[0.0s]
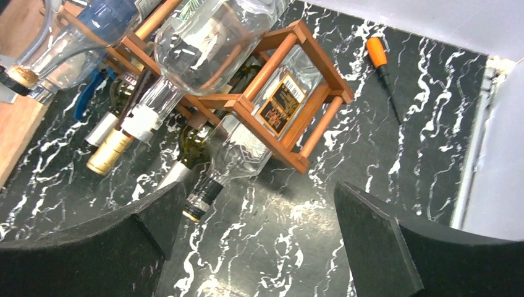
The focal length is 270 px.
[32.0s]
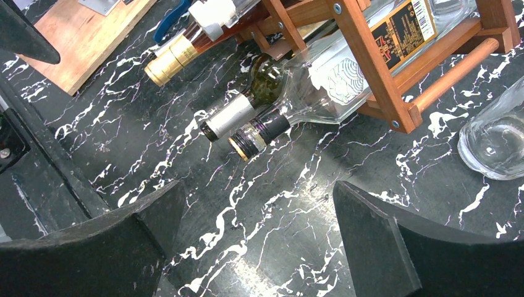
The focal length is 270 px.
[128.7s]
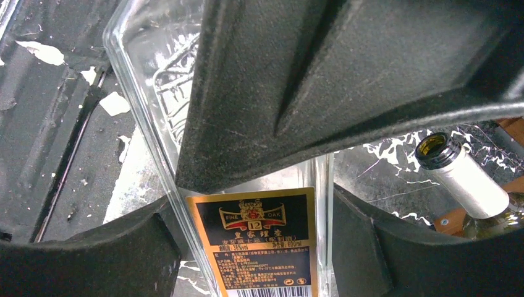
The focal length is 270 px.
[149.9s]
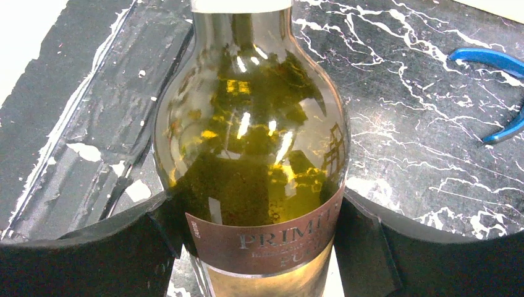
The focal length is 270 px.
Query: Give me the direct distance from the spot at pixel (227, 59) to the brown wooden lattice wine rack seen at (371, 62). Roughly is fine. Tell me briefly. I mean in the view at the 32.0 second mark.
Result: They're about 33cm apart.
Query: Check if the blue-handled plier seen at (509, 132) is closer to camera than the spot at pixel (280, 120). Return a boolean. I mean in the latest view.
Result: False
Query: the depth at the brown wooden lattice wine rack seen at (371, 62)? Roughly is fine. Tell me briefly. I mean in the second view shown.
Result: I'd estimate 20cm.
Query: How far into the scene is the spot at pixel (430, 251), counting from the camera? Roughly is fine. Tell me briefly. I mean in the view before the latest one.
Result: About 5cm from the camera.
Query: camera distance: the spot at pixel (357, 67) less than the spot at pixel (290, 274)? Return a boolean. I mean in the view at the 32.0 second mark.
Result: True
